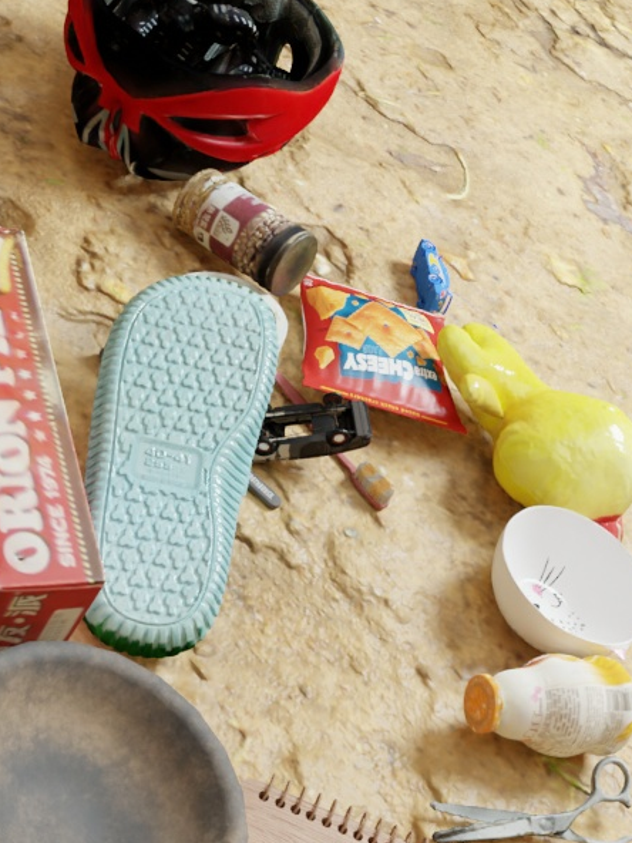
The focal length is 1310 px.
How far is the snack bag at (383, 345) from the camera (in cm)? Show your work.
Edge pixels: (301, 283), (466, 431)
Physical span ≈ 17.0 cm
Span in the image = √((466 - 301)² + (431 - 283)²) = 222 px
Distance = focal length · physical span / span in the image = 1310 · 17.0 / 222 = 100.3 cm
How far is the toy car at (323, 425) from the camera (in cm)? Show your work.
Edge pixels: (258, 438), (372, 428)
Physical span ≈ 7.9 cm
Span in the image = √((372 - 258)² + (438 - 428)²) = 114 px
Distance = focal length · physical span / span in the image = 1310 · 7.9 / 114 = 90.8 cm
